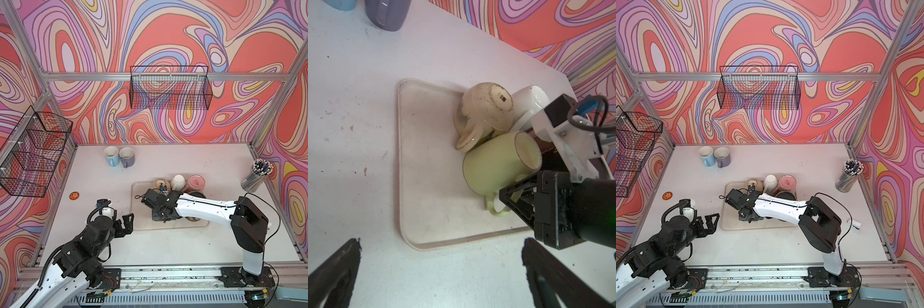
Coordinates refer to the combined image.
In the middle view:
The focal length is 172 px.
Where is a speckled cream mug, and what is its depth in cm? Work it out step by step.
Location: (481, 112)
Opposite edges: (455, 125), (512, 98)
Size in the image = √((512 − 455)² + (125 − 98)²) = 63 px
Actual size ≈ 10.7 cm
Distance from the camera = focal length × actual size ÷ size in the image = 172 × 10.7 ÷ 63 = 29.2 cm
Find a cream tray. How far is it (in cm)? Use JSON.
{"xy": [425, 160], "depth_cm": 28.1}
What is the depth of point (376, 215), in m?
0.22
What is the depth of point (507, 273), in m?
0.28
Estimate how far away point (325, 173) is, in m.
0.21
